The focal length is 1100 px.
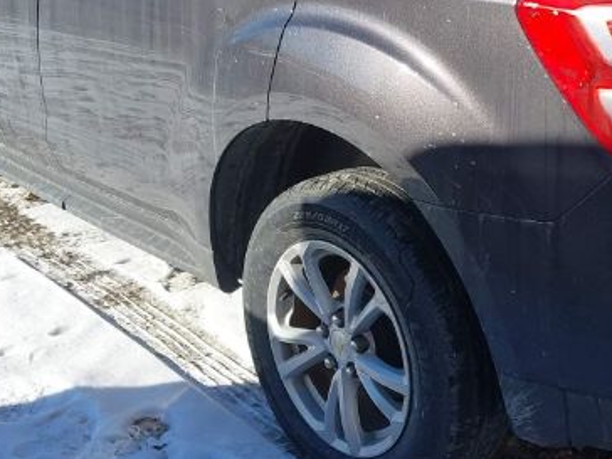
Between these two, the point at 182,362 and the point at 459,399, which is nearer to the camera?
the point at 459,399

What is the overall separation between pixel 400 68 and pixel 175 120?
97cm

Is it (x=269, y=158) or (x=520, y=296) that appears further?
(x=269, y=158)

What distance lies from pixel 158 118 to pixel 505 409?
1337mm

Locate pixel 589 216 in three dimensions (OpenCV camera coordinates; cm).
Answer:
(54, -2, 208)

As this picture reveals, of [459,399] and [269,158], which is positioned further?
[269,158]

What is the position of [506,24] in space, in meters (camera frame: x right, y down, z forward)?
(0.40, -0.41, 2.13)

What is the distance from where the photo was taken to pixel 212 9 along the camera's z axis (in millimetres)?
2884

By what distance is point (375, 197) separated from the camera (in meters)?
2.57

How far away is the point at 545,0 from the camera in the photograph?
6.81ft

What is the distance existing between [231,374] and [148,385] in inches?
9.9

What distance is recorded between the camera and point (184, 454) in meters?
3.04

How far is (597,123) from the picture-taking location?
2.04 metres

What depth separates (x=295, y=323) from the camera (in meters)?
3.00

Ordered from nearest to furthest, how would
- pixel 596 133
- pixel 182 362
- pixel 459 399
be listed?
pixel 596 133
pixel 459 399
pixel 182 362

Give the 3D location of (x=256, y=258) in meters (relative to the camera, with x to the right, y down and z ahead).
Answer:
(-0.13, 0.07, 2.95)

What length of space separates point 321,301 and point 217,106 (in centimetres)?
59

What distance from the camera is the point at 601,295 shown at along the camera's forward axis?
211 cm

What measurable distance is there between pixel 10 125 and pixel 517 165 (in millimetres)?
2423

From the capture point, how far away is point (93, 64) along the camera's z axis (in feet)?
11.2

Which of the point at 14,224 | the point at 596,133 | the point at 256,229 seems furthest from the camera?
the point at 14,224

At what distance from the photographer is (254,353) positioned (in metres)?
3.07

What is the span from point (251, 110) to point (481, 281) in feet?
2.72
